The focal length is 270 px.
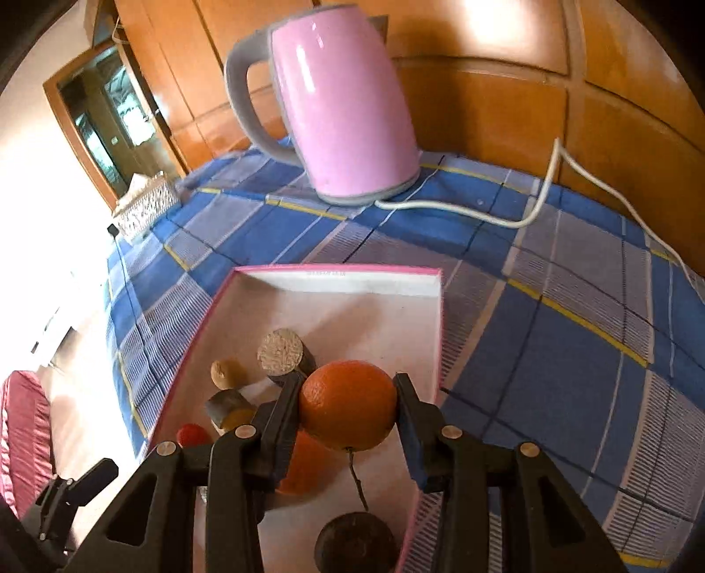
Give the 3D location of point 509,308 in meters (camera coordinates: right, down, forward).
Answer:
(0.125, 0.001, 0.182)

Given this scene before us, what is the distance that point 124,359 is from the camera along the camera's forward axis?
0.26m

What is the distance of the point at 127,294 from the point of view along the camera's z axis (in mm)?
353

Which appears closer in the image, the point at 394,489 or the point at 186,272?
the point at 394,489

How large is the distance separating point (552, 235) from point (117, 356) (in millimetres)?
545

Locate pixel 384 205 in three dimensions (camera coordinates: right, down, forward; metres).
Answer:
(0.042, -0.114, 0.284)

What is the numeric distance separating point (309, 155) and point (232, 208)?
20.2cm

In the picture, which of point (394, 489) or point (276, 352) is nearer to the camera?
point (394, 489)

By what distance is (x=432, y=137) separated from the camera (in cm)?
35.6

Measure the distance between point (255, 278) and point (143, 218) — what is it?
0.48m

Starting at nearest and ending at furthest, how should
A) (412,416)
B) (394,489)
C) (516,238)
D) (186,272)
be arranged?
1. (412,416)
2. (394,489)
3. (516,238)
4. (186,272)

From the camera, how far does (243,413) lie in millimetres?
153

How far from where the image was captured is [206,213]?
441mm

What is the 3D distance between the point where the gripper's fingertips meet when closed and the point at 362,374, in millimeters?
30

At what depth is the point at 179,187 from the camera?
0.66 meters

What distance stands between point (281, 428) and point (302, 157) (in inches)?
11.99

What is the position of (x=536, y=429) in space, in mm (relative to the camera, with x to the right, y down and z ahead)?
(121, 78, 129)

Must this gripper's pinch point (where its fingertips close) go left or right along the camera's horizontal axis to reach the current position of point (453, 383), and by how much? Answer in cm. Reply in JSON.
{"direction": "right", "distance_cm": 6.8}

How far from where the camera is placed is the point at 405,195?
0.961ft

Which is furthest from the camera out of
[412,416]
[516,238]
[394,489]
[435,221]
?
[435,221]

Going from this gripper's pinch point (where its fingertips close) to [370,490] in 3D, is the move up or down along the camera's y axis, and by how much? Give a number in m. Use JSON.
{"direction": "down", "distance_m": 0.070}

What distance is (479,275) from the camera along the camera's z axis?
0.20 m

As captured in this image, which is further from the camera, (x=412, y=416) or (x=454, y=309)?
(x=454, y=309)

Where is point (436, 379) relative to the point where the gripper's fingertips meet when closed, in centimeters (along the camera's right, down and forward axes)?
(4.7, 0.2, 0.8)

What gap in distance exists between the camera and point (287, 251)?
0.29 metres

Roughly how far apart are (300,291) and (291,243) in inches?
3.26

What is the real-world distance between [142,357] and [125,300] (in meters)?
0.18
